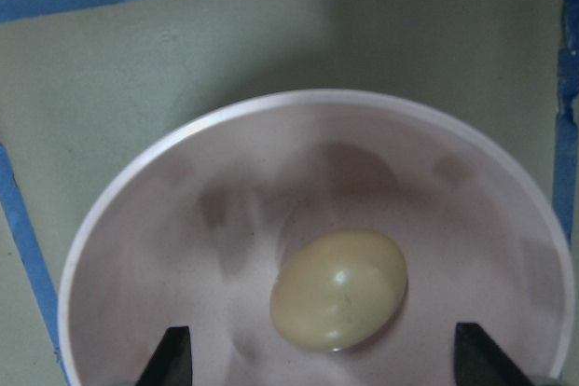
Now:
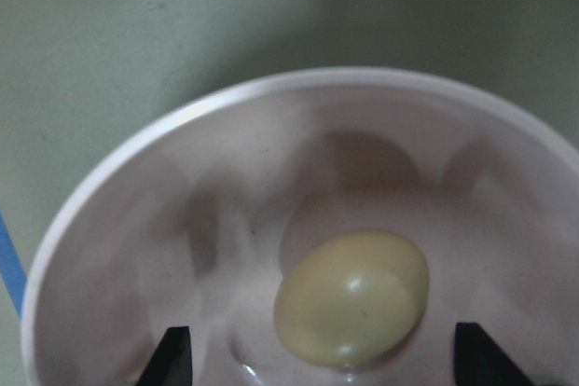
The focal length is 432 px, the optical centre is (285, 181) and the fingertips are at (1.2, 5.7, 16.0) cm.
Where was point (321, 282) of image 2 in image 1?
[312, 275]
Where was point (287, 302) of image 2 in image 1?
[281, 293]
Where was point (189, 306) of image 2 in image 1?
[195, 300]
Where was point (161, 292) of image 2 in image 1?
[171, 287]
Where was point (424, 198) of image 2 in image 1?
[402, 203]
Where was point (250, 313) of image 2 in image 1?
[249, 307]
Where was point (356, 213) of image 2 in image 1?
[343, 216]
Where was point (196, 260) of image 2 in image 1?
[202, 258]
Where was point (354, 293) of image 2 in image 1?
[340, 282]
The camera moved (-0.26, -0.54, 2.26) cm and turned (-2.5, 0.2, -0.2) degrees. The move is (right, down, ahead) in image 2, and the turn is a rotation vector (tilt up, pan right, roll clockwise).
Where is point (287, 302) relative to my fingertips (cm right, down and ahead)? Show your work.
Match in image 1: (281, 293)
Lens distortion: small
With the camera's turn undone = (281, 293) rotated by (2.5, -0.2, 0.2) degrees = (279, 273)
Shift in y = 273 - 302 = -29 px
Pixels from centre = 273 - 181 = 92 px
Depth = (focal length * move down - pixels from centre * move ahead) / shift = (432 * (-0.54) - 92 * 2.26) / (-29) = (-233.28 - 207.92) / (-29) = -441.2 / (-29) = 15.2 cm
Right of the camera = (x - centre x) * depth / focal length = (287 - 285) * 15.2 / 432 = 0.1 cm
Down from the camera = (y - centre y) * depth / focal length = (302 - 181) * 15.2 / 432 = 4.3 cm
Offset = (right, down, depth) - fingertips = (0.1, 4.3, 15.2) - (1.2, 5.7, 16.0) = (-1.1, -1.4, -0.8) cm
Between the fingers? maybe
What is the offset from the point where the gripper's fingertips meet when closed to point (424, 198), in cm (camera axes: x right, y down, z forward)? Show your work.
Match in image 1: (402, 203)
Lens distortion: small
With the camera's turn undone = (402, 203) rotated by (2.5, -0.2, 0.2) degrees = (400, 185)
Shift in x = 400 - 424 = -24 px
Pixels from centre = 400 - 285 = 115 px
Depth = (focal length * move right - pixels from centre * move ahead) / shift = (432 * (-0.26) - 115 * 2.26) / (-24) = (-112.32 - 259.9) / (-24) = -372.22 / (-24) = 15.5 cm
Right of the camera = (x - centre x) * depth / focal length = (424 - 285) * 15.5 / 432 = 5.0 cm
Down from the camera = (y - centre y) * depth / focal length = (198 - 181) * 15.5 / 432 = 0.6 cm
Offset = (right, down, depth) - fingertips = (5.0, 0.6, 15.5) - (1.2, 5.7, 16.0) = (3.8, -5.1, -0.5) cm
Between the fingers? no
